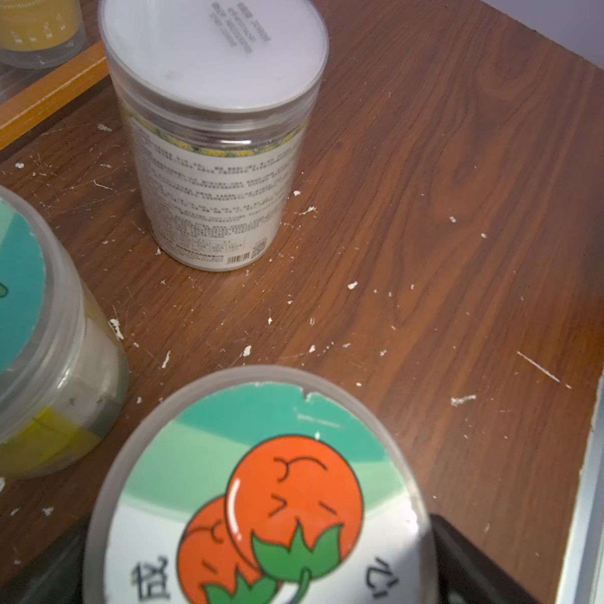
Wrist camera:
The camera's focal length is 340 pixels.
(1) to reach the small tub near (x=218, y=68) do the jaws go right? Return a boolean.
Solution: False
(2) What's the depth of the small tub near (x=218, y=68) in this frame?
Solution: 121 mm.
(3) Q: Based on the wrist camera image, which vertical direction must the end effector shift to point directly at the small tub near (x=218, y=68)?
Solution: Up.
